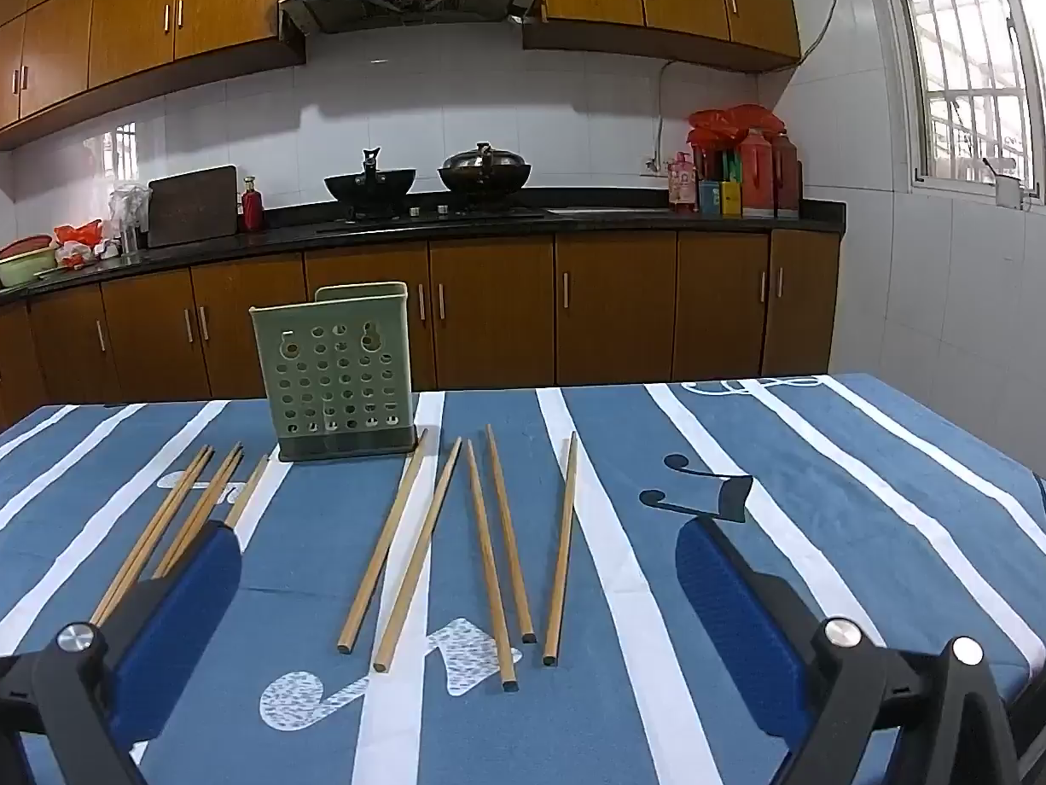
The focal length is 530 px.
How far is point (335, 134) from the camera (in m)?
1.876
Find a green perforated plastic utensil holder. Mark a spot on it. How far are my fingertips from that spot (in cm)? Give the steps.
Where the fingertips would meet: pixel (465, 524), depth ≈ 12.9 cm
Green perforated plastic utensil holder: pixel (333, 357), depth ≈ 42.7 cm
Forward = object depth − fingertip depth = 42.7 − 12.9 = 29.8 cm
Right of the fingertips ≈ -10.7 cm
Down from the fingertips ≈ -5.5 cm
Straight-line distance = √(forward² + right² + down²) = √(29.8² + (-10.7)² + (-5.5)²) = 32.1 cm
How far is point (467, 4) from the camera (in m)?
1.582
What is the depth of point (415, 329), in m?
1.585
